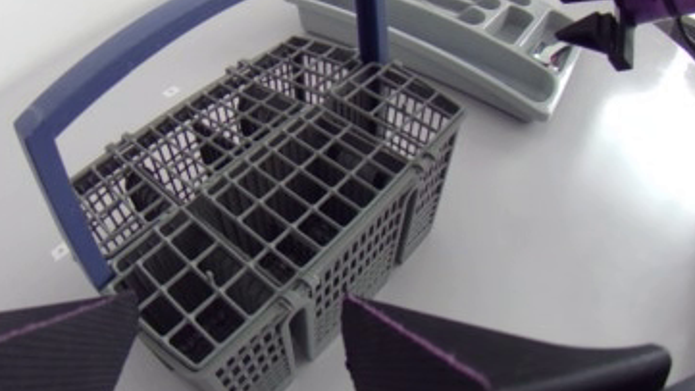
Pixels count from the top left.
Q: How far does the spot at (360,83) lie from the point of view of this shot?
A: 10.9 inches
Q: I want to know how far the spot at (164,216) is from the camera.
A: 7.7 inches
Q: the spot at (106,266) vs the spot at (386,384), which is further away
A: The spot at (106,266)
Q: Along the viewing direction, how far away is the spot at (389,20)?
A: 21.4 inches
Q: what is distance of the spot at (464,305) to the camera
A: 12.1 inches
